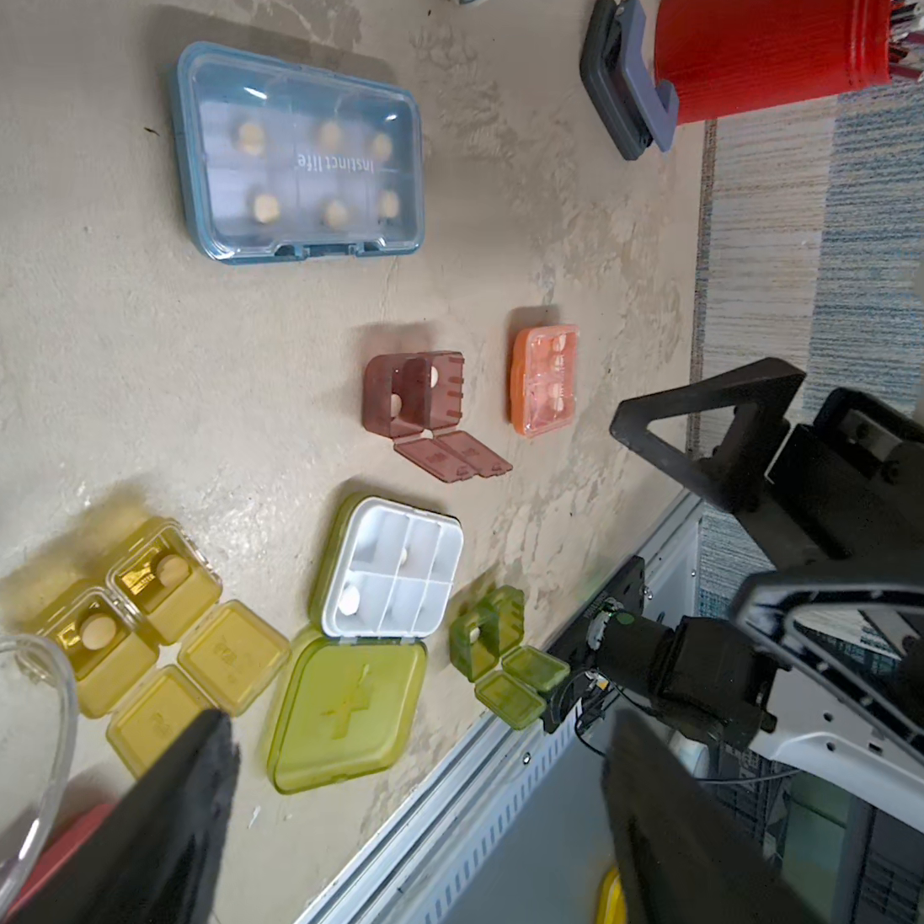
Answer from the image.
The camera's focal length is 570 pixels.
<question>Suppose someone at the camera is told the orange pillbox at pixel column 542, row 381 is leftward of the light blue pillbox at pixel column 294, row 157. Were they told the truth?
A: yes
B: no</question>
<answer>B</answer>
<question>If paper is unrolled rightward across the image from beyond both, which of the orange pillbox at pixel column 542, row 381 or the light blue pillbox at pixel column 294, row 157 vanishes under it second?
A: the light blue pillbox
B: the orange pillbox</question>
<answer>B</answer>
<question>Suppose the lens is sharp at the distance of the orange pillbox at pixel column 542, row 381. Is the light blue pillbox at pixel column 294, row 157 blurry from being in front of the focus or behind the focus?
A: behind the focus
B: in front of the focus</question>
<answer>B</answer>
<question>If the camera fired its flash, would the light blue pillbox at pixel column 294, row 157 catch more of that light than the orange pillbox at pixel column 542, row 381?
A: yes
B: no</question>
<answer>A</answer>
